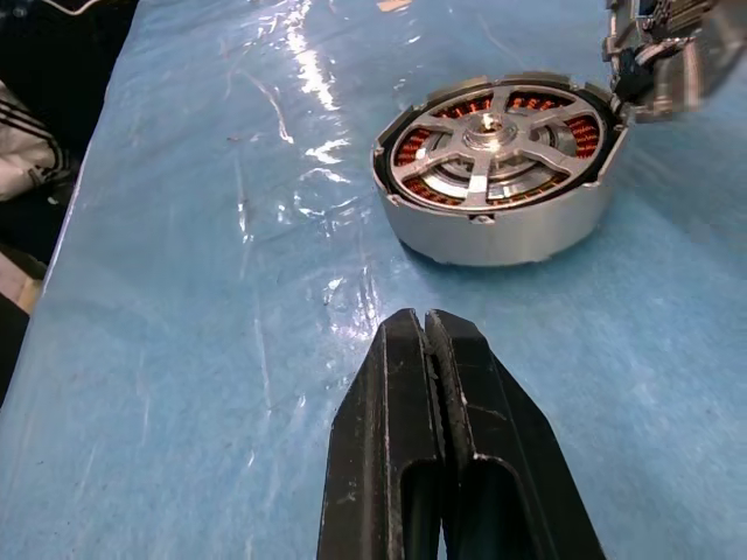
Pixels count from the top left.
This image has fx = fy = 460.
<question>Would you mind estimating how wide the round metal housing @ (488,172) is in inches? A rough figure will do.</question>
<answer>around 3 in</answer>
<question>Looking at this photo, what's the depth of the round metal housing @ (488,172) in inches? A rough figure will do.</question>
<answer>around 7 in</answer>
